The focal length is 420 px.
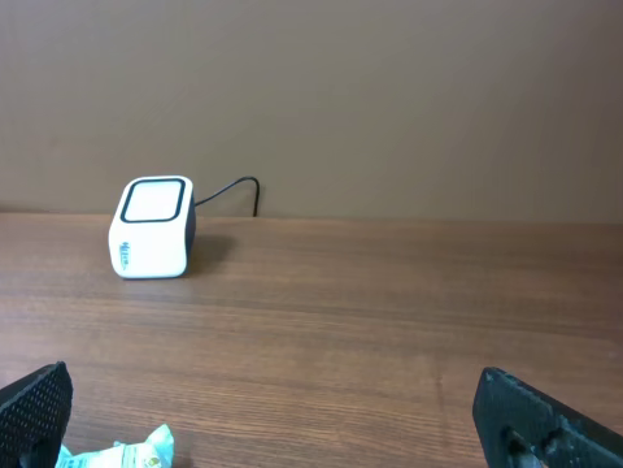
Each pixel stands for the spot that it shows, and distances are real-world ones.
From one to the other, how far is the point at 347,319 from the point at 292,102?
30.6 cm

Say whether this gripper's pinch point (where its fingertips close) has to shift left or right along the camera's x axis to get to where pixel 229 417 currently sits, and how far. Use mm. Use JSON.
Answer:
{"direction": "left", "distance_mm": 52}

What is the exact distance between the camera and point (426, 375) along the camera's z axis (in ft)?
1.147

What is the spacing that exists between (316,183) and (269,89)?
147 millimetres

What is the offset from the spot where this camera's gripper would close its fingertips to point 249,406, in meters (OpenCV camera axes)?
(-0.038, 0.096, 0.222)

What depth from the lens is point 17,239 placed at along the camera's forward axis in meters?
0.575

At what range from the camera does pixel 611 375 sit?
0.353 m

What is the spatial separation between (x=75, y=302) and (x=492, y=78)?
55.5 cm

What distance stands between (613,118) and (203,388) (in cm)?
57.0

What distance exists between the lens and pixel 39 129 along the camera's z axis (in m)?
0.606

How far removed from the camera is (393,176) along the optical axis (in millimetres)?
602

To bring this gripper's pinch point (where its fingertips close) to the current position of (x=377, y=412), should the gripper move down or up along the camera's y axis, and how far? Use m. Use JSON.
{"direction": "down", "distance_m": 0.096}

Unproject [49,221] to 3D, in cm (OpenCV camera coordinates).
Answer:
(-41.6, -2.0, 63.1)

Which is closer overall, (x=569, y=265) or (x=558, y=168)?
(x=569, y=265)

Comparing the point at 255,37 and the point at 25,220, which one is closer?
the point at 255,37

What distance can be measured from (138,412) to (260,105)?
1.348ft

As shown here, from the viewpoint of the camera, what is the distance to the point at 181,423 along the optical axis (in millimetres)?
301

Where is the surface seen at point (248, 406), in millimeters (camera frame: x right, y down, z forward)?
(-48, 131, 317)

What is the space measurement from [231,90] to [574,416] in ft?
1.836

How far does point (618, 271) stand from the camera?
1.624ft

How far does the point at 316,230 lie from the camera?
59.5 centimetres

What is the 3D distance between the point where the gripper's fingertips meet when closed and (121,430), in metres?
0.260

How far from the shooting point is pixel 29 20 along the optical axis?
1.762 ft

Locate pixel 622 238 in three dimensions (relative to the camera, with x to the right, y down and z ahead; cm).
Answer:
(38.9, 0.6, 56.3)

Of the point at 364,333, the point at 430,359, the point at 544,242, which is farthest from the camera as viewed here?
the point at 544,242

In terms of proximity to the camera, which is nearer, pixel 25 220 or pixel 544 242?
pixel 544 242

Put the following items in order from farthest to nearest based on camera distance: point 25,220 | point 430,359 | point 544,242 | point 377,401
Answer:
point 25,220, point 544,242, point 430,359, point 377,401
